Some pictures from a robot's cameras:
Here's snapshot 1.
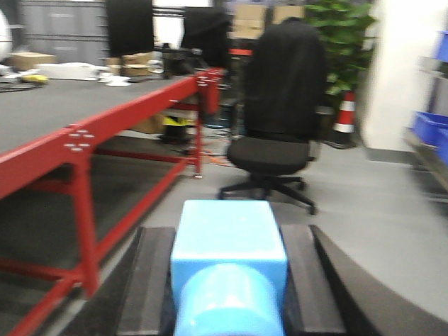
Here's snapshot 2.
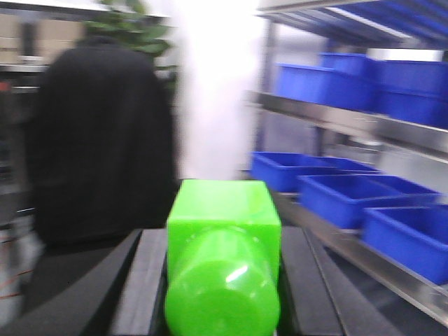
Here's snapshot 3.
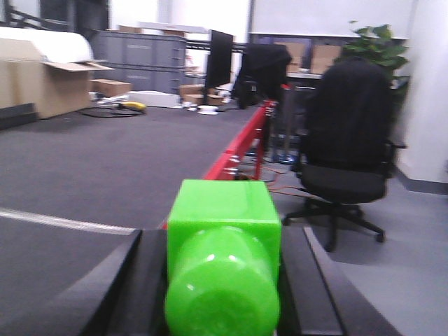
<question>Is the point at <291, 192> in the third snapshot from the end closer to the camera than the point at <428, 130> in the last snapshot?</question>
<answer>Yes</answer>
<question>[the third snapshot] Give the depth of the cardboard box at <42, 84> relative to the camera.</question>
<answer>Approximately 1.66 m</answer>
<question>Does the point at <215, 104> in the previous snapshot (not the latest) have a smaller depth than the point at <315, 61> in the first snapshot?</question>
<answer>No</answer>
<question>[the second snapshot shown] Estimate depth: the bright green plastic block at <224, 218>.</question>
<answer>Approximately 0.09 m</answer>
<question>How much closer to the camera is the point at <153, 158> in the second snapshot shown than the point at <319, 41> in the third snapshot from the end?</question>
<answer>0.62 m</answer>
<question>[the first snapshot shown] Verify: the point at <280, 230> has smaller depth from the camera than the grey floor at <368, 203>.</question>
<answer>Yes</answer>
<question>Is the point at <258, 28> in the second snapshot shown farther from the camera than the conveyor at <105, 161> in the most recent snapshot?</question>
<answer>Yes</answer>
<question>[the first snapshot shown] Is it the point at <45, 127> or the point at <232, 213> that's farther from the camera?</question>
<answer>The point at <45, 127></answer>
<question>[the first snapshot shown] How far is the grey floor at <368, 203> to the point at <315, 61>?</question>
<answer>Approximately 0.97 m</answer>
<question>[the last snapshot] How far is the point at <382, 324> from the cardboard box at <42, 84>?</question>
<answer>Approximately 1.84 m</answer>
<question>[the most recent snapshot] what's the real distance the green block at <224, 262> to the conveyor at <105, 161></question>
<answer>Approximately 1.11 m</answer>
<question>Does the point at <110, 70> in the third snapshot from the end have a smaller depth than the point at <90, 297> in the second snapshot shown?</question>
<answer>No</answer>
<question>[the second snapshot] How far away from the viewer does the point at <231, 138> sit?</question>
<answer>Approximately 2.49 m</answer>
